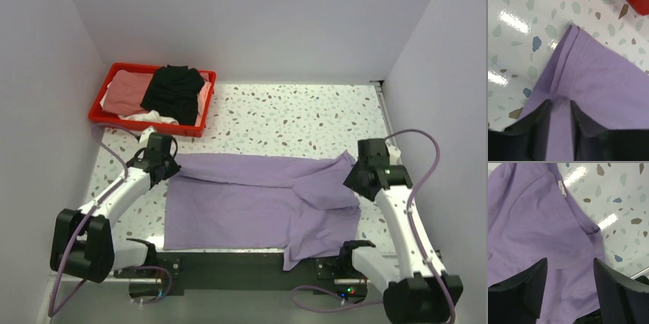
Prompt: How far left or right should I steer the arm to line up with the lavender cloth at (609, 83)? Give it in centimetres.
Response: 7.9 centimeters to the right

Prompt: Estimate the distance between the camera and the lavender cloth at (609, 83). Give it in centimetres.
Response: ~22.1 centimeters

